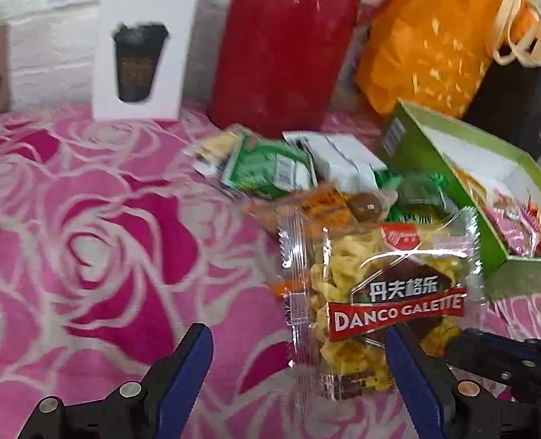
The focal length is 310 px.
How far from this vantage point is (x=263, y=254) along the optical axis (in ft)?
0.631

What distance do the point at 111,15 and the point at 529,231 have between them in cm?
43.6

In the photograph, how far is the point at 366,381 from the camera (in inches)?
5.18

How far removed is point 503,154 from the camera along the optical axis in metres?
0.352

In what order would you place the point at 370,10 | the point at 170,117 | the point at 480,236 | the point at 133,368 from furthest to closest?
1. the point at 170,117
2. the point at 370,10
3. the point at 480,236
4. the point at 133,368

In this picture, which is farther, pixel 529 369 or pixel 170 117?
pixel 170 117

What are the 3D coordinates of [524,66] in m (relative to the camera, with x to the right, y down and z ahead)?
(0.373, -0.249, 0.306)

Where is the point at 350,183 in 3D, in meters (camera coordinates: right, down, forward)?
(0.063, -0.030, 0.238)

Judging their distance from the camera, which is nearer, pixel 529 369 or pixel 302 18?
pixel 529 369

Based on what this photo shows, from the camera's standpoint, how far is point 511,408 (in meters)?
0.052

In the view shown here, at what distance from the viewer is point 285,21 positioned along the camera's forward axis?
9.51 inches

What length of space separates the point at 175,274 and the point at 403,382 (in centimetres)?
13.2

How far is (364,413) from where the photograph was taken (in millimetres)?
132

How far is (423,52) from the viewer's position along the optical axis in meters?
0.297

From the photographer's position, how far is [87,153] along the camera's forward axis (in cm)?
22.4

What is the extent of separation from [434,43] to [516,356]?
355 mm

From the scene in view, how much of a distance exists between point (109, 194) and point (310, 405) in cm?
18.6

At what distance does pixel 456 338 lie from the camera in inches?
5.28

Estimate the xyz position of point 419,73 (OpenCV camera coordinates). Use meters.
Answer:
(0.175, -0.183, 0.314)

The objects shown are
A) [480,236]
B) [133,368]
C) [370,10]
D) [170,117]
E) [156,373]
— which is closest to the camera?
[156,373]

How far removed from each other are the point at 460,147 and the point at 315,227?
319mm

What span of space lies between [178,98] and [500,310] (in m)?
0.371

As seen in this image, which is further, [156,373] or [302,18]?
[302,18]
